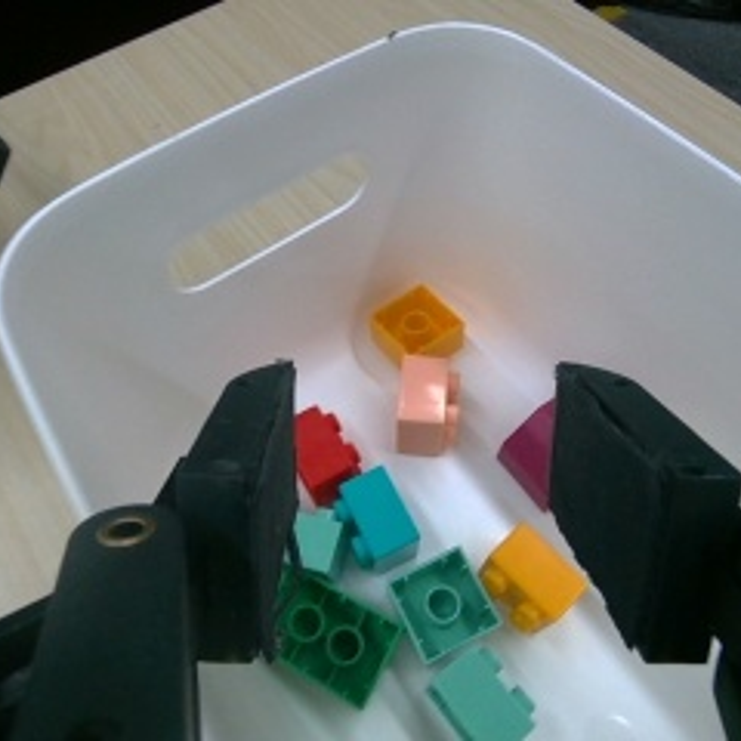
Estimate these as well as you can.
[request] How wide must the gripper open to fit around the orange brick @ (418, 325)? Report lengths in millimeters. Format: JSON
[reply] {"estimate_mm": 36}
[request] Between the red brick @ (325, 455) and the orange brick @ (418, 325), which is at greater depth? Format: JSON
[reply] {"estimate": "orange brick"}
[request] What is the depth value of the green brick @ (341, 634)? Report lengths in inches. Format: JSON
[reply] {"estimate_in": 10}
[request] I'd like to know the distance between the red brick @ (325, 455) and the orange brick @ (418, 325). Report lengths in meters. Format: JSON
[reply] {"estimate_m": 0.09}
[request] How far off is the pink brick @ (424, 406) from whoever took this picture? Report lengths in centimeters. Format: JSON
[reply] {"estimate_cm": 27}
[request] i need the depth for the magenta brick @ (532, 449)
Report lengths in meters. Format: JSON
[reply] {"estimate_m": 0.27}
